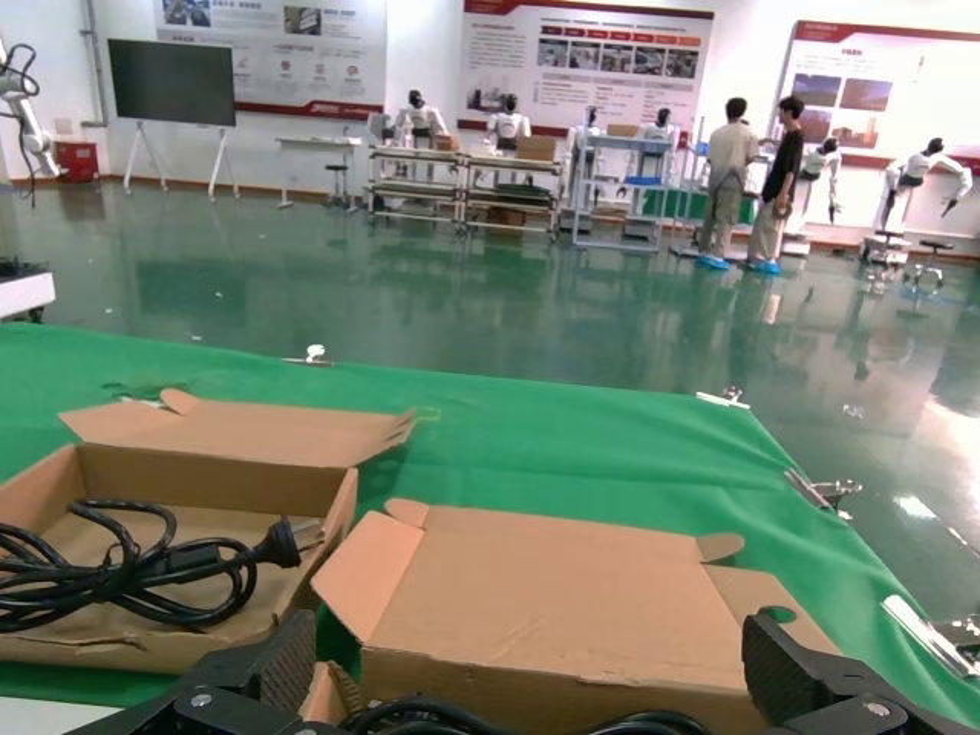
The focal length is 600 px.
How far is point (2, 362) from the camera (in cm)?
78.9
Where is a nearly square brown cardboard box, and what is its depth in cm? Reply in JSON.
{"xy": [542, 623], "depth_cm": 38.1}
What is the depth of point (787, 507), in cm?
60.3
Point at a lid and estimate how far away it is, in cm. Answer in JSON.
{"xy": [256, 432], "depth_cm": 61.6}
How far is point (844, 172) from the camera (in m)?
6.13
